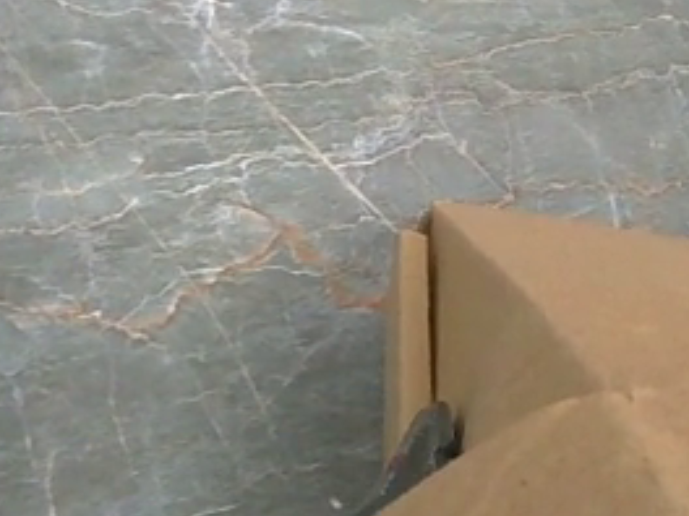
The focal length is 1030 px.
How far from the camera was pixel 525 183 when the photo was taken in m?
0.24

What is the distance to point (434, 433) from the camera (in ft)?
0.44

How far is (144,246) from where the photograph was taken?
0.711 ft

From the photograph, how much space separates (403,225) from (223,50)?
0.06 m

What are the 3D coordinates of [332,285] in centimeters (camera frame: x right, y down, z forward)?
(-0.2, 0.6, 21.9)

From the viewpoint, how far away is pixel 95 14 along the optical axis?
0.24 m

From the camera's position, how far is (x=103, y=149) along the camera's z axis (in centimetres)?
22.5

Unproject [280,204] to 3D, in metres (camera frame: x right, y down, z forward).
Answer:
(-0.013, -0.011, 0.225)

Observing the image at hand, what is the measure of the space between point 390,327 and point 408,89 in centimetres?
6.4

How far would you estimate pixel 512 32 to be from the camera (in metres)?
0.26

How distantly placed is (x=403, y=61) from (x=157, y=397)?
0.10 m

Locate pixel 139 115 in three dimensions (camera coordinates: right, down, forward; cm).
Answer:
(-4.3, -3.0, 23.0)

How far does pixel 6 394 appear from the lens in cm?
20.0

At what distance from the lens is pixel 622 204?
23.8 cm

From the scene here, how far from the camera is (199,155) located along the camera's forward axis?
228 mm
